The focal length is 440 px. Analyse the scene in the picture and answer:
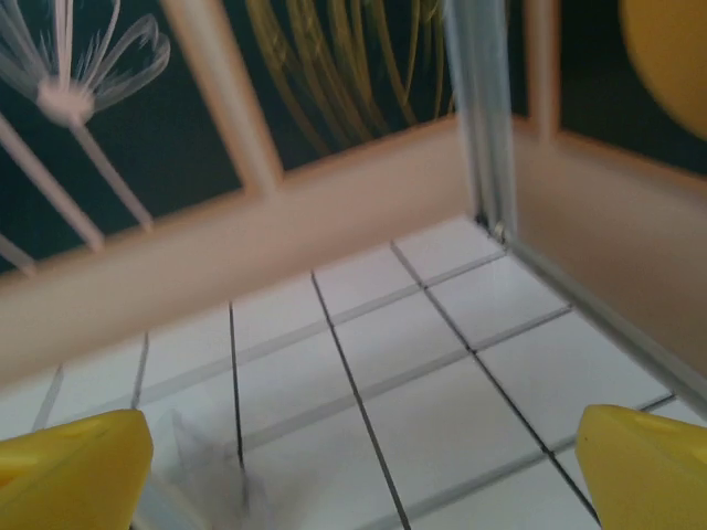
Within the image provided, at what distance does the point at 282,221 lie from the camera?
501 mm

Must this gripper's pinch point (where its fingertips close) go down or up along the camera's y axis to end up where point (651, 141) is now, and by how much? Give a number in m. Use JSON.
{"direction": "up", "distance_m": 0.127}

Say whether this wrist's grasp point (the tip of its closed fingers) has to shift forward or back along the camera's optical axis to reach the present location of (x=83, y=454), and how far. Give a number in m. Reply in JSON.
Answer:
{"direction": "back", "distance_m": 0.020}

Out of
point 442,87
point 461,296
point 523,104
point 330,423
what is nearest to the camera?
point 330,423

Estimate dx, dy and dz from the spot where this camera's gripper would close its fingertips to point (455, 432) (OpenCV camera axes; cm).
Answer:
(7.0, 8.0, 21.2)

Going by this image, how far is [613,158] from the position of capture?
350mm

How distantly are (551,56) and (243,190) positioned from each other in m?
0.325

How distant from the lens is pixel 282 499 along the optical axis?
297 millimetres

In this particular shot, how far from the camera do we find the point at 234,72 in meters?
0.415

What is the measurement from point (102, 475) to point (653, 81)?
375 mm

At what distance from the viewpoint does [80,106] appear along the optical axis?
0.395m

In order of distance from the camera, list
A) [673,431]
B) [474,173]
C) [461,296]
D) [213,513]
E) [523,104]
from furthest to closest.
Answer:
[474,173], [523,104], [461,296], [213,513], [673,431]

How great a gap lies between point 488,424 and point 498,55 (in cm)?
35.3

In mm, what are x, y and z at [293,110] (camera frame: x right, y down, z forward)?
(-62, -163, 448)

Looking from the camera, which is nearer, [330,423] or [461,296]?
[330,423]

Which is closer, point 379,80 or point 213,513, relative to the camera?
point 213,513

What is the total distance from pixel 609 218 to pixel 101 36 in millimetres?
466

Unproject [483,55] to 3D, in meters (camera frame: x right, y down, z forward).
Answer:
(0.133, -0.219, 0.443)

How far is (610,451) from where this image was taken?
0.082 meters

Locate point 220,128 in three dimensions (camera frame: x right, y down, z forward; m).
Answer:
(-0.133, -0.142, 0.437)

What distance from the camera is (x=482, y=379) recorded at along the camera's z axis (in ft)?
1.093

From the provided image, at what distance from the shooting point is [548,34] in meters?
0.378

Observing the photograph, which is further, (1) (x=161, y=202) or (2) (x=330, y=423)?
(1) (x=161, y=202)

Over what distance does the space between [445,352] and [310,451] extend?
0.436 ft

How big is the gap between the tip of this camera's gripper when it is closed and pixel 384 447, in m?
0.235

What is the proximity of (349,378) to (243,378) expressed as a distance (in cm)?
10.3

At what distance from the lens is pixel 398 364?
0.367 metres
